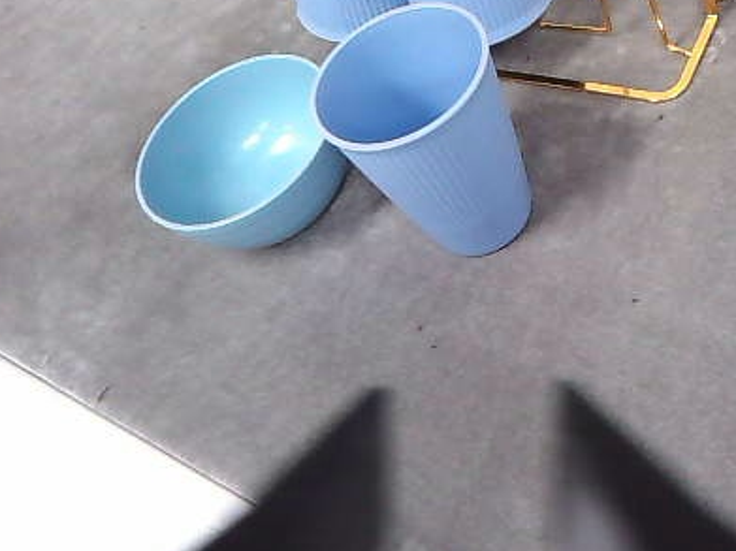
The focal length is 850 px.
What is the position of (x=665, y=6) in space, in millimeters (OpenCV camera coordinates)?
(166, -151, 452)

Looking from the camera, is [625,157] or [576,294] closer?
[576,294]

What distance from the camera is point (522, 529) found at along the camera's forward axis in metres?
0.345

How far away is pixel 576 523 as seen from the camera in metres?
0.103

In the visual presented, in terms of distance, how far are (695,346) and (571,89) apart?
0.170 metres

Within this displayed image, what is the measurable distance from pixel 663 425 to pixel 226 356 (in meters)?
0.230

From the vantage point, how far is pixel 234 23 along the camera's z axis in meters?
0.625

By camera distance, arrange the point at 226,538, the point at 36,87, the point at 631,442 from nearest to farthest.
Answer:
the point at 226,538 < the point at 631,442 < the point at 36,87

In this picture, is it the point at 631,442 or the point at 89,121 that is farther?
the point at 89,121

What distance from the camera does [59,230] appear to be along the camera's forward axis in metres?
0.582

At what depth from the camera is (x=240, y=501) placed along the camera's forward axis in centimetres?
41.1

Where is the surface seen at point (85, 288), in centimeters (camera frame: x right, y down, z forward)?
(-16.9, 0.7, 54.0)

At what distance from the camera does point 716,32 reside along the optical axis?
42.7cm

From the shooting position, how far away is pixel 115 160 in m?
0.598

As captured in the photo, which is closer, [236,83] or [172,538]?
[172,538]

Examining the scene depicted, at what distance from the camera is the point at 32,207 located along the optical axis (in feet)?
2.000

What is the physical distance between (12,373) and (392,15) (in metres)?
0.316

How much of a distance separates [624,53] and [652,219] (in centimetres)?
11.3

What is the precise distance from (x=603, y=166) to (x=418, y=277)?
0.360 feet

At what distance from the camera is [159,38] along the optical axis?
0.658m

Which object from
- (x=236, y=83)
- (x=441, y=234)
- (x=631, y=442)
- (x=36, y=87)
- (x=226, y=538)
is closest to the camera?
(x=226, y=538)

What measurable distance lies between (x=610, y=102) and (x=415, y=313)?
153 millimetres

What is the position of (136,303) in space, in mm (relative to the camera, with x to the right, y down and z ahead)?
(-132, 15, 514)
